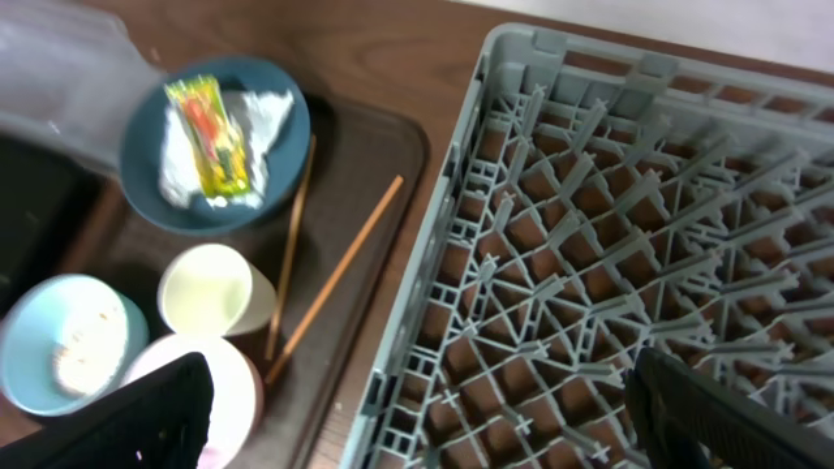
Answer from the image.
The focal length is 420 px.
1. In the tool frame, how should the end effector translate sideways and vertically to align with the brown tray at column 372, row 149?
4.8 cm left, 3.9 cm down
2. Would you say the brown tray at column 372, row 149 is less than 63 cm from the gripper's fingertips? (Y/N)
Y
